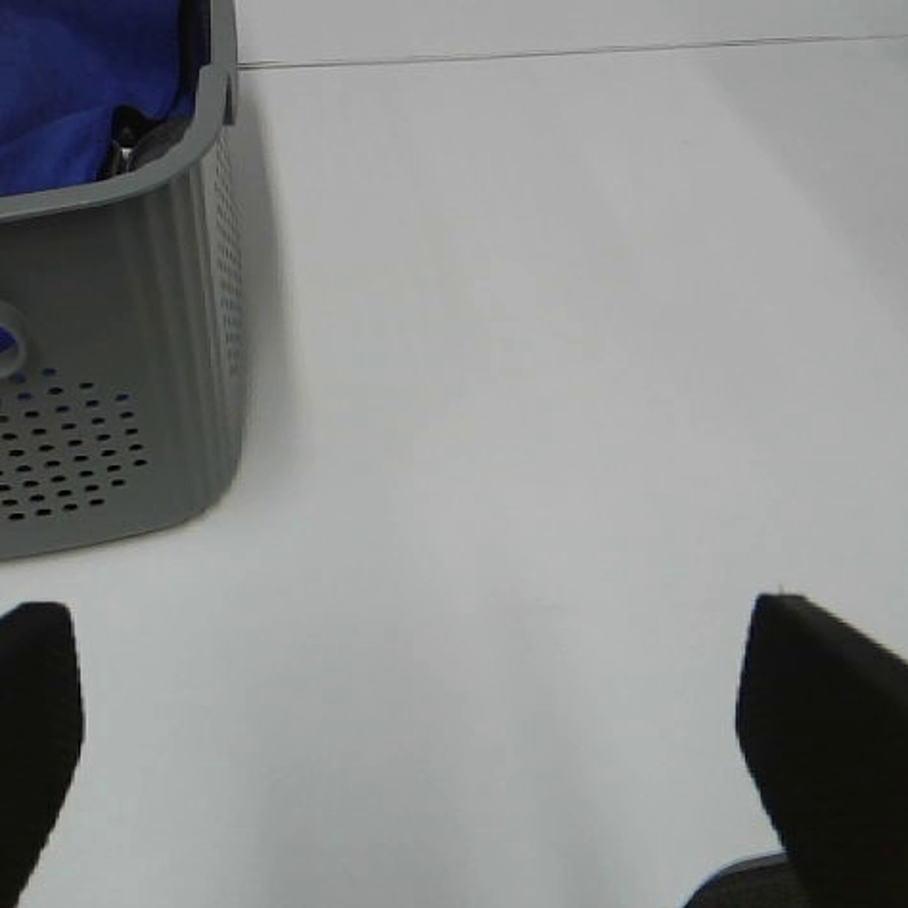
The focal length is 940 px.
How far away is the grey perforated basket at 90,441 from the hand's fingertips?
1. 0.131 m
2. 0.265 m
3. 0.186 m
2. 0.265 m
